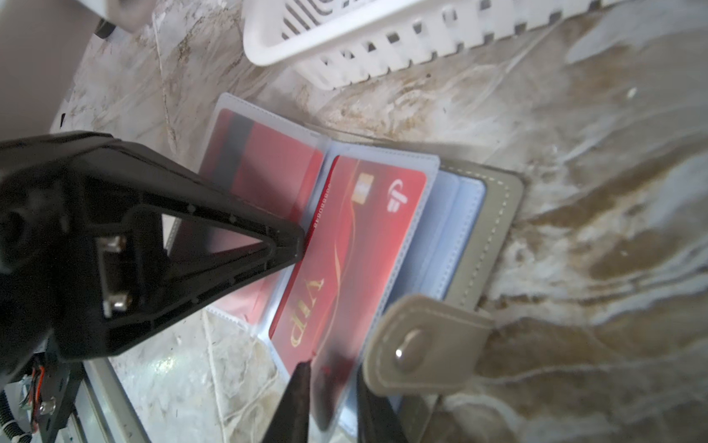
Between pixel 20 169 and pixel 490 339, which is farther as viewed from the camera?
pixel 490 339

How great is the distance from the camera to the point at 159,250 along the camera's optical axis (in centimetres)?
10.2

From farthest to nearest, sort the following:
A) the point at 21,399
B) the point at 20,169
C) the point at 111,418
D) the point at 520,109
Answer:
the point at 21,399
the point at 111,418
the point at 520,109
the point at 20,169

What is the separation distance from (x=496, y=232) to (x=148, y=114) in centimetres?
30.2

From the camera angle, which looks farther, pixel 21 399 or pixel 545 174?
pixel 21 399

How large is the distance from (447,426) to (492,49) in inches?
4.95

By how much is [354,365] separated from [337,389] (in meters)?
0.011

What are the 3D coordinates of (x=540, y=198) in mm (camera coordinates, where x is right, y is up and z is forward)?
(59, 7, 94)

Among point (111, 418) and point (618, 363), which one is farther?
point (111, 418)

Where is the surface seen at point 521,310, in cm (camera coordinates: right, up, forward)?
(5.2, -2.6, 9.2)

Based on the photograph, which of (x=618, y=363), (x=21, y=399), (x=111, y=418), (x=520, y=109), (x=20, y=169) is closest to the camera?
(x=20, y=169)

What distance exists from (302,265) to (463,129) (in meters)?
0.084

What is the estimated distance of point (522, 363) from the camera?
90mm

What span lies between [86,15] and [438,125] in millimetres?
122

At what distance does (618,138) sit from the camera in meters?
0.088

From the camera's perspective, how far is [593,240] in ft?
0.285

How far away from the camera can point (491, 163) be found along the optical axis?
0.337 feet

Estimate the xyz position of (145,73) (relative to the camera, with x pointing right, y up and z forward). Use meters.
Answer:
(-0.214, 0.141, 0.270)

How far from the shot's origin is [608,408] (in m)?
0.080

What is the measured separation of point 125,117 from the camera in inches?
10.98

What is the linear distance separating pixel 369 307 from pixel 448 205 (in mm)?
43

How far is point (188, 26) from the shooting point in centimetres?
23.8

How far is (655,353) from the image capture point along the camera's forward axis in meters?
0.078
